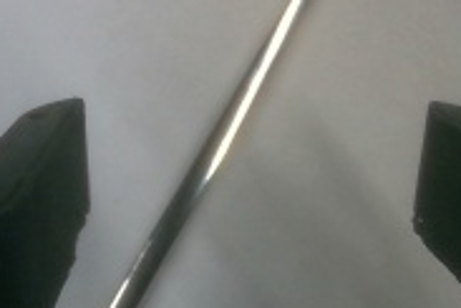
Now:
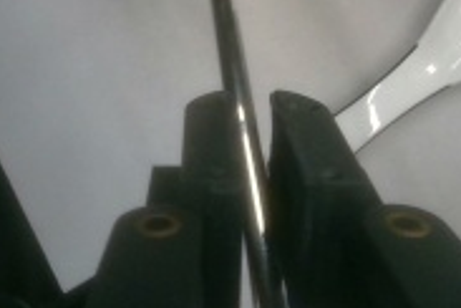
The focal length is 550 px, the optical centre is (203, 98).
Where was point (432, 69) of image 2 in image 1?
out of view
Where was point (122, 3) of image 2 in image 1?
[256, 200]
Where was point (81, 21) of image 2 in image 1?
[197, 235]
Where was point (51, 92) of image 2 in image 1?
out of view
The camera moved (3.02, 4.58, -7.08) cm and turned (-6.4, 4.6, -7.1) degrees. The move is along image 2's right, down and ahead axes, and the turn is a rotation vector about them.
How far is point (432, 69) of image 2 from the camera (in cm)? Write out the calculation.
Match in image 1: out of view, so can't triangulate
Depth by eye ≈ 19.2 cm
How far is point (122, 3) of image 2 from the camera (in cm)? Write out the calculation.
Match in image 1: (256, 200)
Lens distortion: small
Corrected for the turn = (256, 200) rotated by (6.4, -4.6, 7.1) degrees = (202, 140)
Shift in y = 140 − 3 = 137 px
Pixels from centre = 140 − 98 = 42 px
Depth = (focal length × move down − pixels from centre × move ahead) ÷ shift = (550 × 4.58 − 42 × (-7.08)) ÷ 137 = (2519 − (-297.36)) ÷ 137 = 2816.36 ÷ 137 = 20.6 cm
